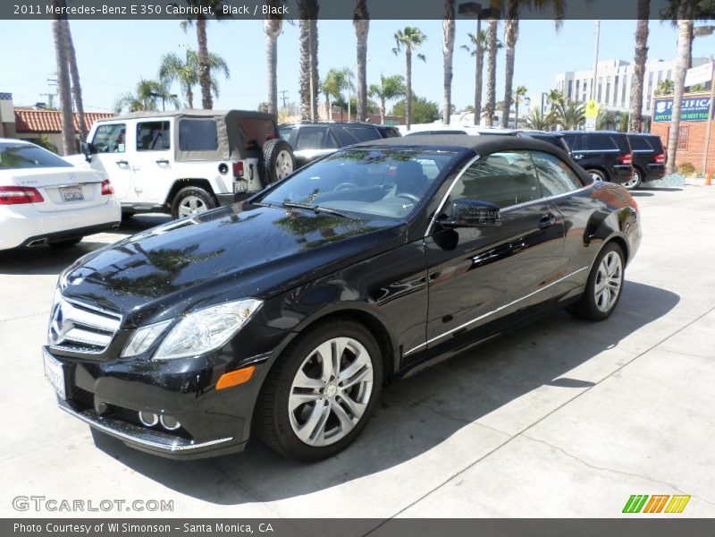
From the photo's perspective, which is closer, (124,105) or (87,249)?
(87,249)

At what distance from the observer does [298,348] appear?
8.91 feet

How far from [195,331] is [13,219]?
5.13m

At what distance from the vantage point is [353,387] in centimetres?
306

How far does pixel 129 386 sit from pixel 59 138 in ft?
126

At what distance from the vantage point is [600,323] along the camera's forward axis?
5035mm

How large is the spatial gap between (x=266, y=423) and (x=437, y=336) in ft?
3.89

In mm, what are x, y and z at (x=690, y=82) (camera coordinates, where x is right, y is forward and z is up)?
(12808, 22766, 7135)

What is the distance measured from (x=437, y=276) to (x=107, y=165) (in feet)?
25.0

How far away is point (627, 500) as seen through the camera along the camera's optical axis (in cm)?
269

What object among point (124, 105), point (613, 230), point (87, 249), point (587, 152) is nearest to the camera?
point (613, 230)

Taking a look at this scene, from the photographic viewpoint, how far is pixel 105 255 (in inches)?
134

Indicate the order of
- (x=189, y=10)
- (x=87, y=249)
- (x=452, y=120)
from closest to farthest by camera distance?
(x=87, y=249) → (x=189, y=10) → (x=452, y=120)

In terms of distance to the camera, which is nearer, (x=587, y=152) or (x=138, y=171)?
(x=138, y=171)

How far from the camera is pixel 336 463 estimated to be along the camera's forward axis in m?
2.98

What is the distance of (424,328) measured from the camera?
333 cm

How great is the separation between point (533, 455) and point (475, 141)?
2.07 metres

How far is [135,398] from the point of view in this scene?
8.45 feet

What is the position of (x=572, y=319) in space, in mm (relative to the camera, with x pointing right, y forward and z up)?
(1857, 5113, -444)

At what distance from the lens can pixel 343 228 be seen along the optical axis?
3.32 meters

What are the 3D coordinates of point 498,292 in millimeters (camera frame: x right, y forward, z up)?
(902, 3793, -152)

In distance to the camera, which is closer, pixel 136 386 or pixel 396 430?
pixel 136 386

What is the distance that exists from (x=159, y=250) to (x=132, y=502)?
1320 millimetres
